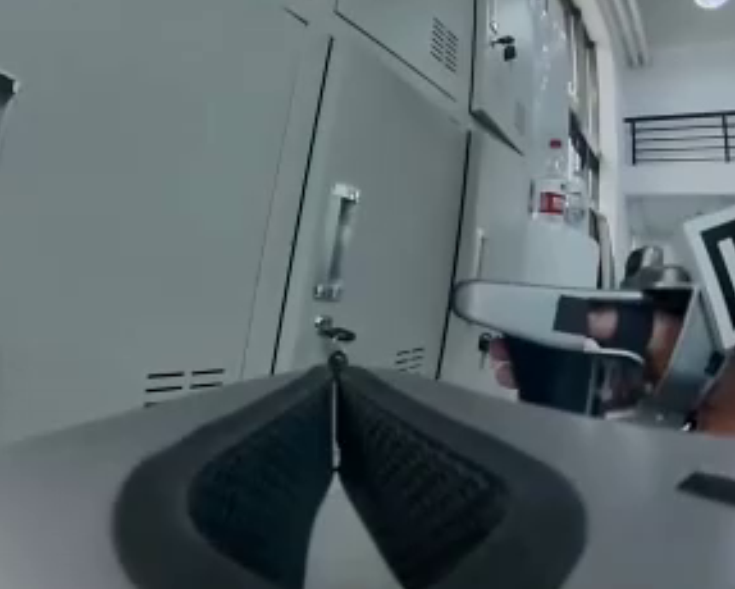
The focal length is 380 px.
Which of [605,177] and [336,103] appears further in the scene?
[605,177]

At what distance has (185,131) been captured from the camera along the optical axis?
237mm

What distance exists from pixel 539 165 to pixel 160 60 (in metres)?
0.926

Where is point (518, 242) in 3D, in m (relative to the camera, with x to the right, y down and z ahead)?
(0.292, -0.091, 0.731)

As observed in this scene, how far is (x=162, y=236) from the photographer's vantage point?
245mm

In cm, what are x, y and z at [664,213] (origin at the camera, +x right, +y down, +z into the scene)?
(442.5, -91.9, 502.6)

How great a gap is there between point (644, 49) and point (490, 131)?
260.48 inches

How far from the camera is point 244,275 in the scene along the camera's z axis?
1.006ft

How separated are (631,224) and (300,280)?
659.5 cm

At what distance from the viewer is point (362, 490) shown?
11.2 cm

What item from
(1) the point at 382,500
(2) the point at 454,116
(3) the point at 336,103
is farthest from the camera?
(2) the point at 454,116

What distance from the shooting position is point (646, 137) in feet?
16.207

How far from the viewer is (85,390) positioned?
22.7cm

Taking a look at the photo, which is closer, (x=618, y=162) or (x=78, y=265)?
(x=78, y=265)

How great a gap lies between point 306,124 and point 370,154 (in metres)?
0.090

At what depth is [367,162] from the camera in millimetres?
388

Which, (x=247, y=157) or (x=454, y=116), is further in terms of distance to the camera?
(x=454, y=116)

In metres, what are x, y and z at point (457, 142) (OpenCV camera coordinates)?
(0.133, -0.211, 0.518)

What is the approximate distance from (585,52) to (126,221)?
6.214 metres

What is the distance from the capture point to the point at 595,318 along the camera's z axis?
0.651 ft

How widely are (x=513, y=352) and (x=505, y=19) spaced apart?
66.6 cm

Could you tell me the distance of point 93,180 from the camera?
19.7cm

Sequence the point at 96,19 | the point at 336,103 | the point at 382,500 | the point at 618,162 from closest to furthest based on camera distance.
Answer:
the point at 382,500 → the point at 96,19 → the point at 336,103 → the point at 618,162
